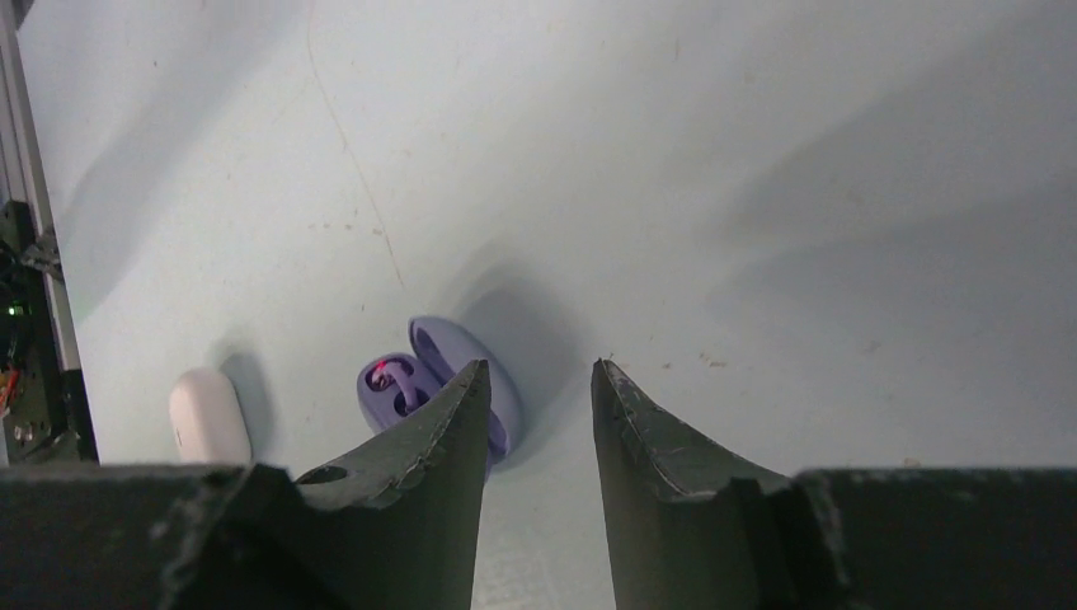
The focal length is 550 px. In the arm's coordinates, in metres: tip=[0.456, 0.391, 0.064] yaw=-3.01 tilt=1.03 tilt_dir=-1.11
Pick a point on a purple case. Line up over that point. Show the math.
Purple case: pixel (446, 348)
Where the gripper would land: (603, 364)
Error right in the image ≈ -0.054 m
Error up in the image ≈ 0.005 m
Image right, in the arm's axes = (cos(yaw), sin(yaw)) = (cos(-3.01), sin(-3.01)) = (-0.991, -0.131)
Image up, in the arm's axes = (-sin(yaw), cos(yaw)) = (0.131, -0.991)
Move = error right · image right + error up · image up = -0.054 · (-0.991, -0.131) + 0.005 · (0.131, -0.991) = (0.054, 0.002) m
New position = tip + move = (0.456, 0.391) + (0.054, 0.002) = (0.510, 0.393) m
Length of the move = √(0.054² + 0.002²) = 0.054 m
Lined up already (within 0.02 m)? 0.054 ≥ 0.02, so no
